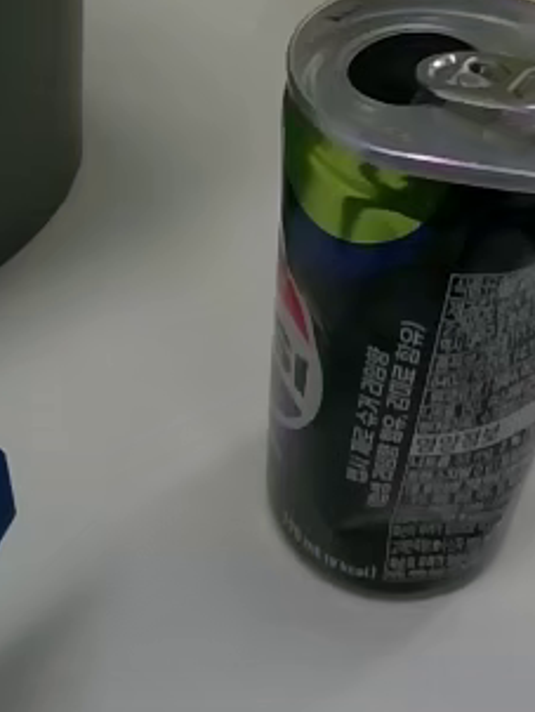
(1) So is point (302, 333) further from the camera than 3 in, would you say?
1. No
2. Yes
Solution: 2
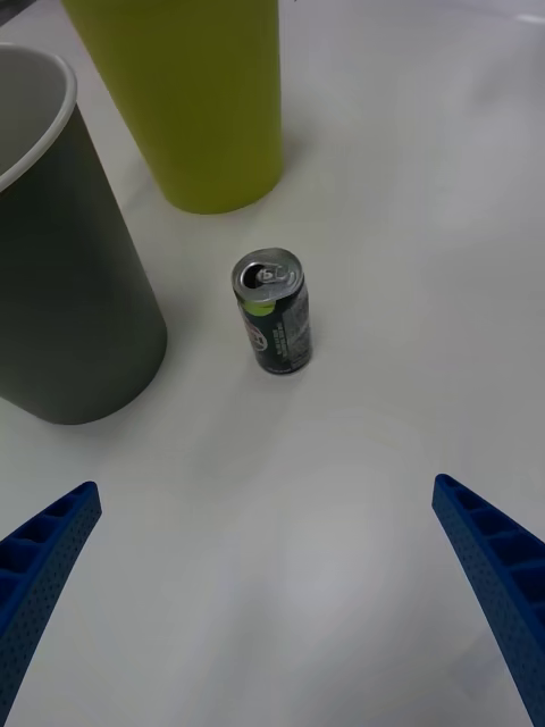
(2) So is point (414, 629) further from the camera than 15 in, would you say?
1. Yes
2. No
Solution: 2
